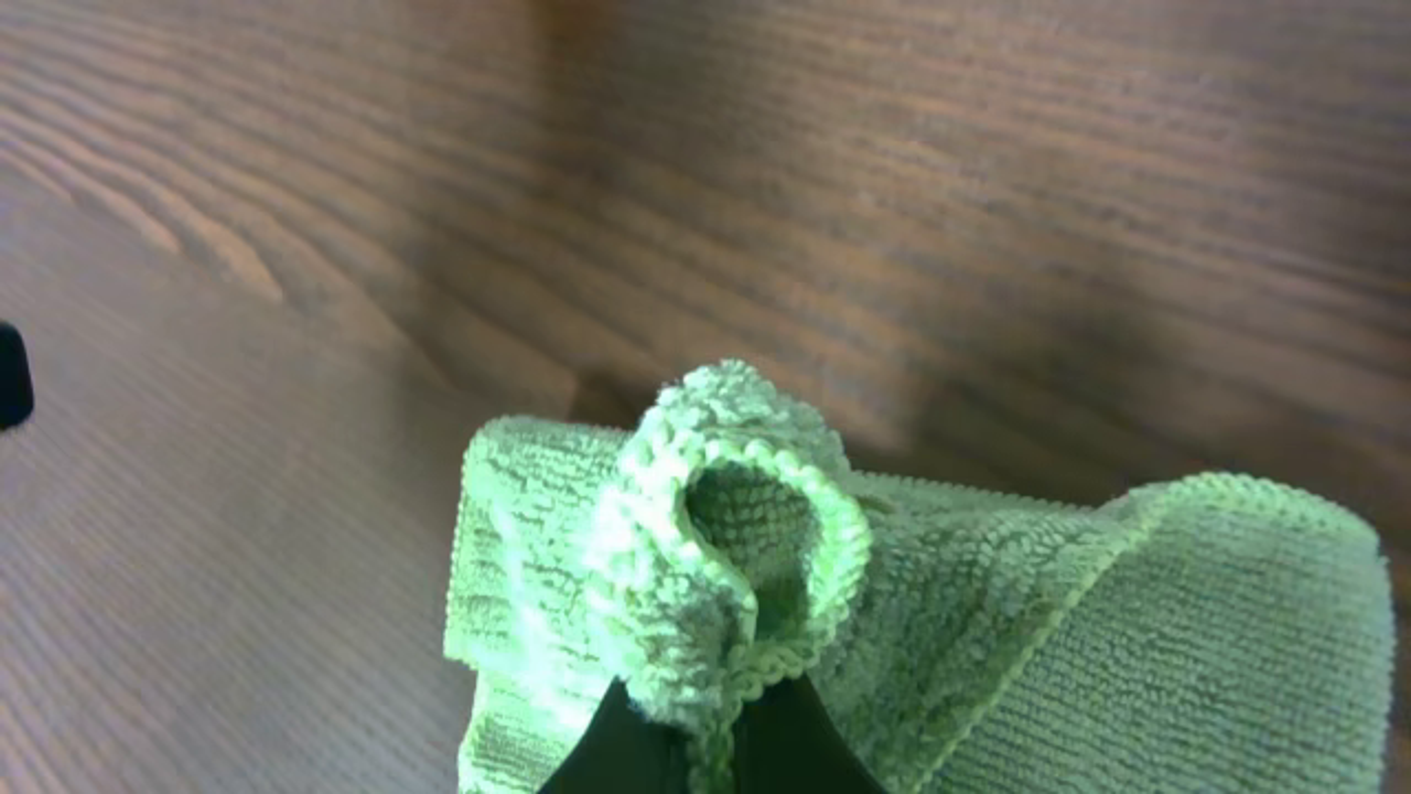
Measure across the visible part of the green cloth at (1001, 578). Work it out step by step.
Actual size: about 16.8 cm
Edges: (453, 576), (1388, 580)
Apparent size = sqrt((1388 - 453)^2 + (580 - 576)^2) = 935 px
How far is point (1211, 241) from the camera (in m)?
0.145
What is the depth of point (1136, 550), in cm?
11.8
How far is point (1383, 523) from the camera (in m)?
0.126
